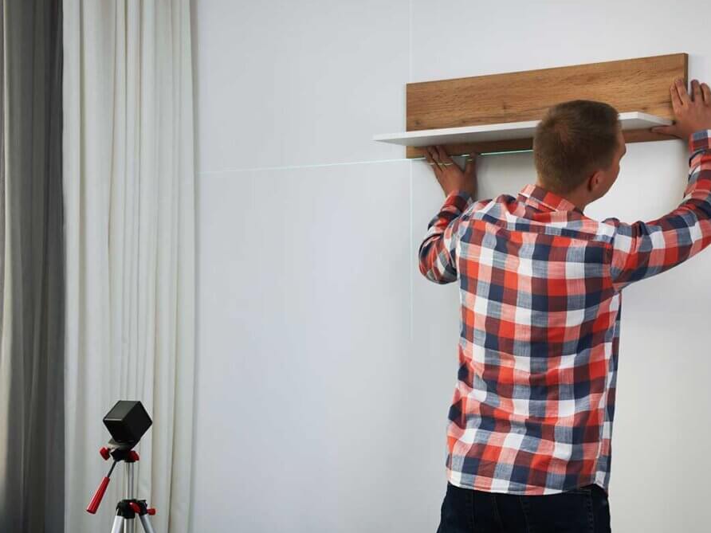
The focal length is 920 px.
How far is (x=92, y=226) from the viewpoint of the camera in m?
2.89

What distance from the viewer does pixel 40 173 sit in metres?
2.80

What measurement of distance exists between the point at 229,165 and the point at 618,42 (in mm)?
1356

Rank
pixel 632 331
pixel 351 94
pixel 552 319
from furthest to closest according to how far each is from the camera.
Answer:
pixel 351 94, pixel 632 331, pixel 552 319

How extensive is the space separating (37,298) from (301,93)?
1024mm

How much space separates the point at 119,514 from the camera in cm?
233

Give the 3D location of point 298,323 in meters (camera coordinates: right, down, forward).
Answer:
(-0.18, 0.18, 2.96)

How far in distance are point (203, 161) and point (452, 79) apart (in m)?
0.98

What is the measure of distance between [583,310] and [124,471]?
5.68ft

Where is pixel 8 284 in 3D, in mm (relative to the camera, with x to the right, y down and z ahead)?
(-1011, 51, 2713)

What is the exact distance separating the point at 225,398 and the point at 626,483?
1.38 meters

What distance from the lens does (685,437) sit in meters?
2.28

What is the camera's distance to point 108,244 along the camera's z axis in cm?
299

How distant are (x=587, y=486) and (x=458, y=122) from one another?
1122 millimetres

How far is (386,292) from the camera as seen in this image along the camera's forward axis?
2772 mm

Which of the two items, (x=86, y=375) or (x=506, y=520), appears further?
(x=86, y=375)

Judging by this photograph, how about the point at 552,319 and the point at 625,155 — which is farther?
the point at 625,155

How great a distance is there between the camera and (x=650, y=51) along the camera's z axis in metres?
2.30

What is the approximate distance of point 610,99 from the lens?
2333 mm

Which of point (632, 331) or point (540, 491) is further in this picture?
point (632, 331)

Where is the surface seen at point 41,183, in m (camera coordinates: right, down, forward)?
(-0.95, -0.25, 2.81)

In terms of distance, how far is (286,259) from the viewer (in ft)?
9.80

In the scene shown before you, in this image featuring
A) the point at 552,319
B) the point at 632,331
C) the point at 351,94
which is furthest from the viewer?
the point at 351,94
